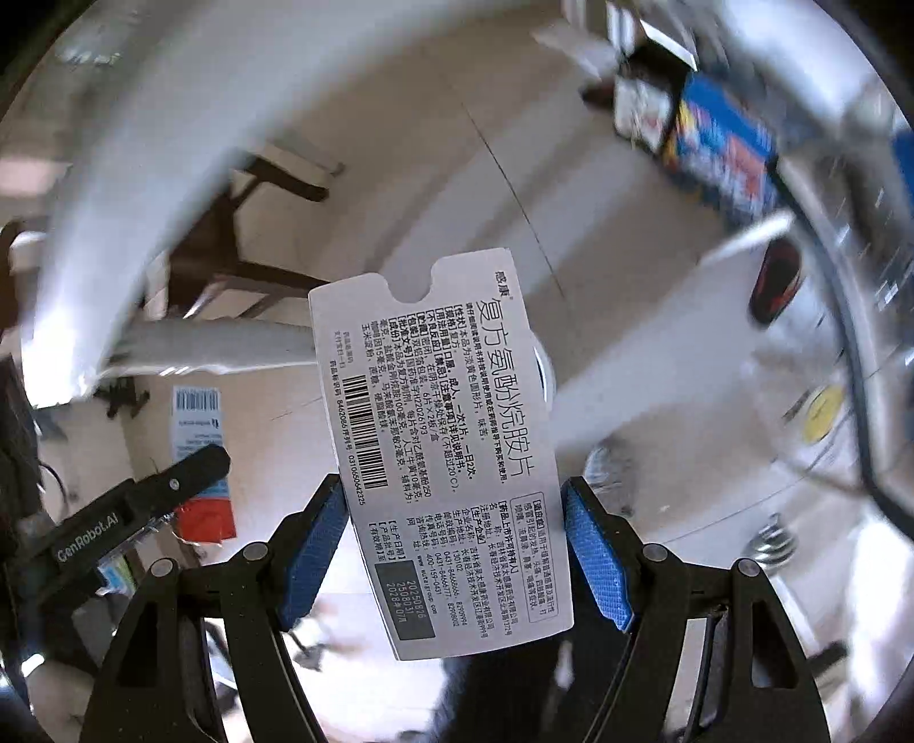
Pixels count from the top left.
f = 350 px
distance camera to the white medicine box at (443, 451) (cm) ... 10.5
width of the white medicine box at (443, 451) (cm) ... 6.7
